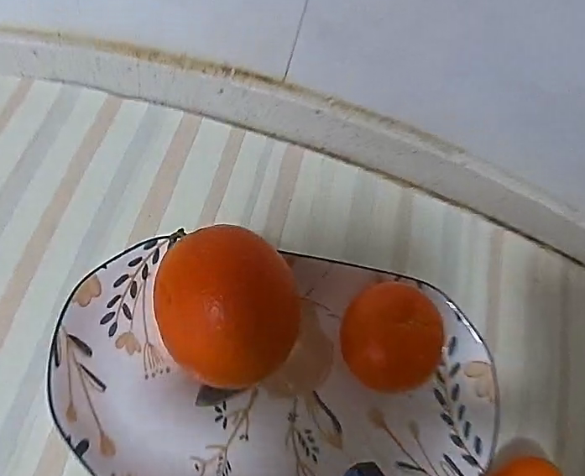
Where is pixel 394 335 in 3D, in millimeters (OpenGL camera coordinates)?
(58, -52, -281)

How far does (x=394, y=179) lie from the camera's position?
41.7cm

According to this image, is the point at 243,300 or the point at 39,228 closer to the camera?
the point at 243,300

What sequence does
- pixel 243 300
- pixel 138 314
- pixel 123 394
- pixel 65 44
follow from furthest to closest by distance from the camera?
pixel 65 44, pixel 138 314, pixel 123 394, pixel 243 300

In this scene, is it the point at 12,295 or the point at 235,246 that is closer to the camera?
the point at 235,246

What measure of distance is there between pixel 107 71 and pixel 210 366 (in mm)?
249

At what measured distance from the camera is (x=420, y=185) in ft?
1.360

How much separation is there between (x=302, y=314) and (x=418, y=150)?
160mm

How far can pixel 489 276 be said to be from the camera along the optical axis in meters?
0.395

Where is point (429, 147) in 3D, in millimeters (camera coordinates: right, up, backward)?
(107, 71, -384)

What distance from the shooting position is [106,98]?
1.259 ft

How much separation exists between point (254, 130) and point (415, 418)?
0.244 m

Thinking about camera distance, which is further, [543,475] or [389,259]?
[389,259]

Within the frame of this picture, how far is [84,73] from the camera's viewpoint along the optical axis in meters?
0.371

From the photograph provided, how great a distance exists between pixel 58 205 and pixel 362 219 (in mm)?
219

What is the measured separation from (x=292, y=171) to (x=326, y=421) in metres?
0.185

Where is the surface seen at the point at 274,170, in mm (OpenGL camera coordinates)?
(-12, 50, -386)

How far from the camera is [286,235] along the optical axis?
36.2cm

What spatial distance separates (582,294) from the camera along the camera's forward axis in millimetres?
421

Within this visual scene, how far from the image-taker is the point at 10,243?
306 millimetres

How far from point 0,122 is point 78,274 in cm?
15.4

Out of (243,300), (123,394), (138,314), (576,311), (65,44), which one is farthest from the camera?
(576,311)

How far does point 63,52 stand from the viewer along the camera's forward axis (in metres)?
0.354
